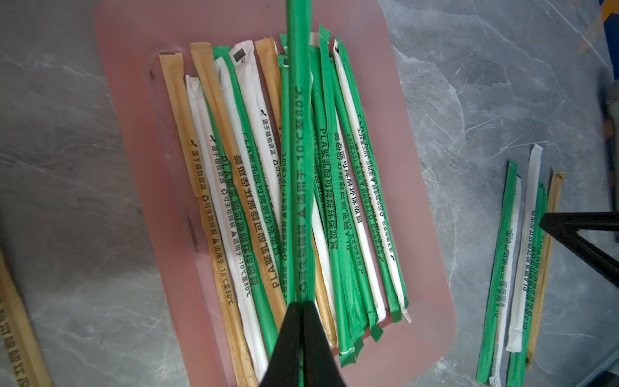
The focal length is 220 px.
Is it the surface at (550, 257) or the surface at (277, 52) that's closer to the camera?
the surface at (277, 52)

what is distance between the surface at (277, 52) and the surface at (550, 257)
about 0.40 m

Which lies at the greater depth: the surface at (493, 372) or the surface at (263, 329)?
the surface at (493, 372)

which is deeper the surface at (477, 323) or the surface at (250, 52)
the surface at (477, 323)

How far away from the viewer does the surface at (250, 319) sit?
about 0.15 m

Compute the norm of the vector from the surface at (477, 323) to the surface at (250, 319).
about 0.25 m

